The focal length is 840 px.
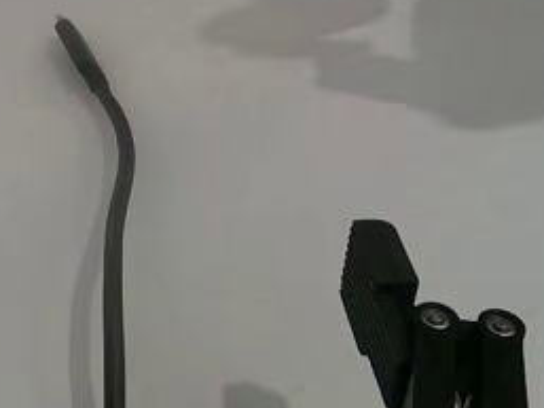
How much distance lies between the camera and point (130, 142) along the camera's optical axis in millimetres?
253

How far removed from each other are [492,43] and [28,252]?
158 mm

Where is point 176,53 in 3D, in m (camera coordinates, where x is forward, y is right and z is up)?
(0.283, -0.033, 0.051)

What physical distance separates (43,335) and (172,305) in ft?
0.11

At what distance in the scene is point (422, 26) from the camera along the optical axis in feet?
0.93

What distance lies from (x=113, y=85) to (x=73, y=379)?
4.34 inches

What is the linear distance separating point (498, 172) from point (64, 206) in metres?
0.12

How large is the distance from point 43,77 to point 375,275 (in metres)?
0.16

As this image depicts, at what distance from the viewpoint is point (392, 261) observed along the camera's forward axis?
0.17 m

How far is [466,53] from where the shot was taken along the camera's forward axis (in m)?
0.27

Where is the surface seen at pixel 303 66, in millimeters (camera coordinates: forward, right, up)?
(275, 9, 44)

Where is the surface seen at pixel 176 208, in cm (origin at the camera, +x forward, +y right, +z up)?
(23.7, -2.8, -0.1)

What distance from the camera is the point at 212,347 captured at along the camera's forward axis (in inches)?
8.15

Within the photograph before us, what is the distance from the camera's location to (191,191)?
0.24 meters

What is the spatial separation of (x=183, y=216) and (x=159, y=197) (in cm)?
1.0

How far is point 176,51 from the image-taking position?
0.28 m

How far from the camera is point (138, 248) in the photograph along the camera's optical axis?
0.23 m

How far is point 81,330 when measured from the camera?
211mm
